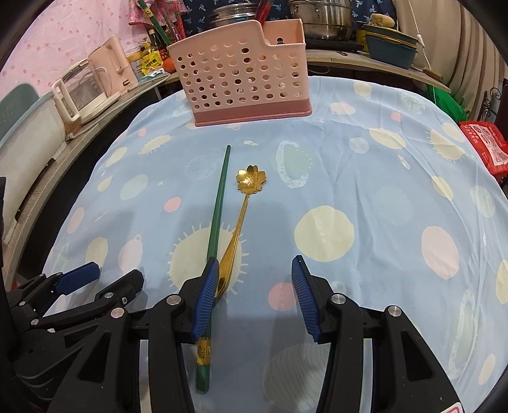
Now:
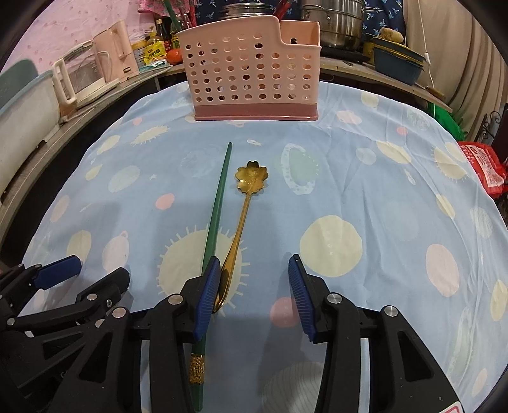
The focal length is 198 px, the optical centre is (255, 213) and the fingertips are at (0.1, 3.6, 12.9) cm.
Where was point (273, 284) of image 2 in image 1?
[270, 270]
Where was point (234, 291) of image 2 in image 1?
[236, 279]
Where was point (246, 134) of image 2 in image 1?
[243, 136]
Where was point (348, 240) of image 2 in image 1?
[340, 227]
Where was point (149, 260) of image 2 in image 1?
[161, 257]
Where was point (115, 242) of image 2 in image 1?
[129, 245]
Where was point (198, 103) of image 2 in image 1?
[197, 110]
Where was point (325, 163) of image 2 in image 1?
[318, 156]
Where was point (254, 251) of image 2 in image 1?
[253, 243]
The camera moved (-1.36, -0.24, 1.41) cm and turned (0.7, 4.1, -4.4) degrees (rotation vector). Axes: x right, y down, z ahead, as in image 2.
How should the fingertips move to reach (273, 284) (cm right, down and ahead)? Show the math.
Same point in image 1: (270, 270)
Lens distortion: small
Without the rotation = (270, 270) rotated by (-0.7, -4.1, 4.4) degrees = (251, 273)
Parallax in x = 251 − 273 = -22 px
Pixels from centre = 251 − 255 = -4 px
Depth = (focal length × move right − pixels from centre × move ahead) / parallax = (198 × (-1.36) − (-4) × 1.41) / (-22) = (-269.28 − (-5.64)) / (-22) = -263.64 / (-22) = 12.0 cm
Right of the camera ≈ 1.1 cm
Down from the camera ≈ 4.5 cm
From the fingertips = (right, down, depth) − fingertips = (1.1, 4.5, 12.0) − (0.1, 3.6, 12.9) = (1.0, 0.9, -0.9) cm
If I closed now, would that point be between the fingertips? yes
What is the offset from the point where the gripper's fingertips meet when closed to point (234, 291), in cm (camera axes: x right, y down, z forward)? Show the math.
Same point in image 1: (236, 279)
Lens distortion: small
Without the rotation = (236, 279) rotated by (-0.7, -4.1, 4.4) degrees = (216, 280)
Parallax in x = 216 − 234 = -18 px
Pixels from centre = 216 − 255 = -39 px
Depth = (focal length × move right − pixels from centre × move ahead) / parallax = (198 × (-1.36) − (-39) × 1.41) / (-18) = (-269.28 − (-54.99)) / (-18) = -214.29 / (-18) = 11.9 cm
Right of the camera ≈ -1.3 cm
Down from the camera ≈ 5.0 cm
From the fingertips = (right, down, depth) − fingertips = (-1.3, 5.0, 11.9) − (0.1, 3.6, 12.9) = (-1.4, 1.4, -1.0) cm
If I closed now, would that point be between the fingertips? maybe
